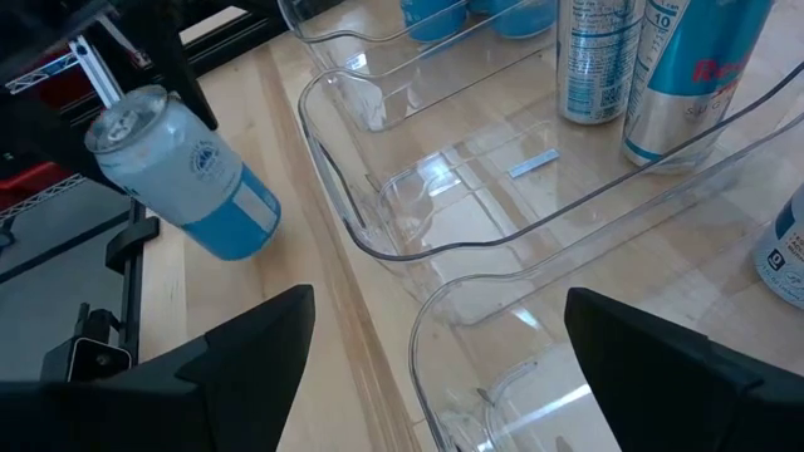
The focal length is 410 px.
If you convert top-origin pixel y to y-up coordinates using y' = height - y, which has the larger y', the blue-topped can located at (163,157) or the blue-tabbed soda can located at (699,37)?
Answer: the blue-tabbed soda can
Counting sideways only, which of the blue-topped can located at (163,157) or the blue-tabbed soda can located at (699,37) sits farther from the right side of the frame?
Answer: the blue-topped can
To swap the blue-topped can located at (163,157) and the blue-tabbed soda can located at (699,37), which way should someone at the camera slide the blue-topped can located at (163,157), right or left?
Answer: right
